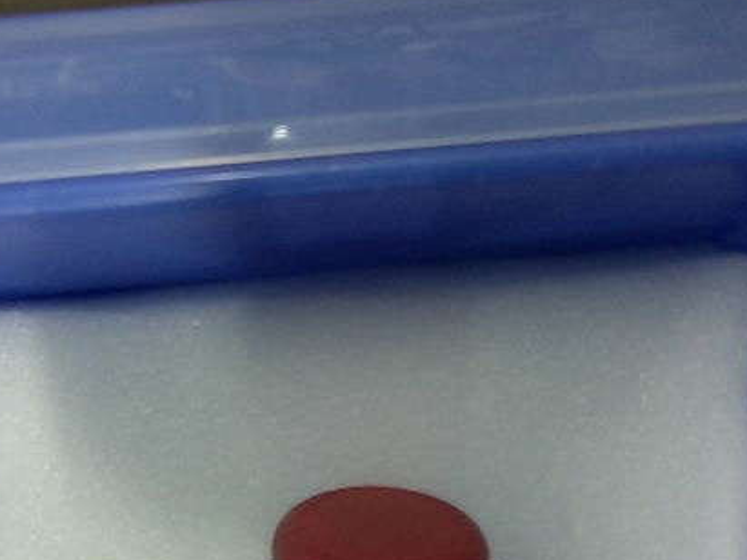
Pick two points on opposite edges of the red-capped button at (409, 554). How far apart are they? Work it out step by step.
True size: about 3.6 cm
Edges: (273, 554), (486, 554)
Apparent size = 486 - 273 = 213 px
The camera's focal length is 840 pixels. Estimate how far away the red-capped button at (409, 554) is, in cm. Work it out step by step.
Depth = focal length * true size / apparent size = 840 * 3.6 / 213 = 14.2 cm
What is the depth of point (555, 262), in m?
0.163
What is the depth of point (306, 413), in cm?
16.6
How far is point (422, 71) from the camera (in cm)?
12.9
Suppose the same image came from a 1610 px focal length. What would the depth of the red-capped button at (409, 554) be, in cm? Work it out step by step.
Depth = focal length * true size / apparent size = 1610 * 3.6 / 213 = 27.2 cm
